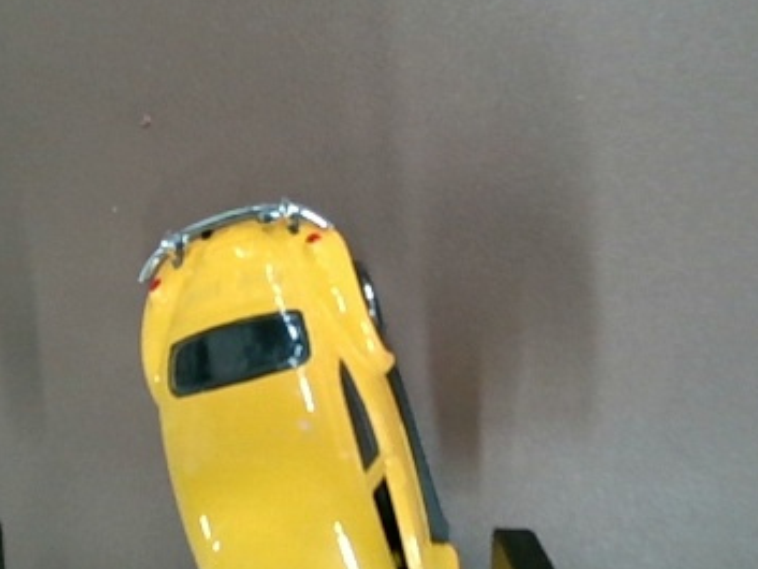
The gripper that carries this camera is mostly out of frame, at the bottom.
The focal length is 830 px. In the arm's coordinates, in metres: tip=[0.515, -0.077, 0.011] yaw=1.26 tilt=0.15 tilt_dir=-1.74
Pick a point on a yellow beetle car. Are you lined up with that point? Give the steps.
Yellow beetle car: pixel (312, 518)
Where the gripper would land: (255, 546)
Error right in the image ≈ 0.014 m
Error up in the image ≈ 0.013 m
Image right, in the arm's axes = (cos(yaw), sin(yaw)) = (cos(1.26), sin(1.26)) = (0.306, 0.952)
Image up, in the arm's axes = (-sin(yaw), cos(yaw)) = (-0.952, 0.306)
Move = error right × image right + error up × image up = 0.014 × (0.306, 0.952) + 0.013 × (-0.952, 0.306) = (-0.008, 0.017) m
Goal = tip + move = (0.515, -0.077) + (-0.008, 0.017) = (0.507, -0.060) m
Distance to move = √((-0.008)² + 0.017²) = 0.019 m
Lined up (within 0.02 m)? 0.019 < 0.02, so yes
